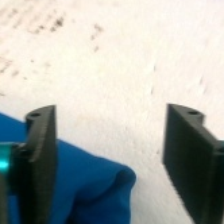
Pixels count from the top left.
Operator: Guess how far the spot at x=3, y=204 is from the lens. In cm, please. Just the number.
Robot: 6.0
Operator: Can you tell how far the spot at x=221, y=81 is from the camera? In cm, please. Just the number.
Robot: 17.5
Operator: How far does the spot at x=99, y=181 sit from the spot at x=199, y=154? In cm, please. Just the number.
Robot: 4.4
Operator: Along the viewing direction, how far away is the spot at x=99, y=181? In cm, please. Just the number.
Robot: 11.6
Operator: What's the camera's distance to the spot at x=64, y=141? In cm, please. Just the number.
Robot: 14.4
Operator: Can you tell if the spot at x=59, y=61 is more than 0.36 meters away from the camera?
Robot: no
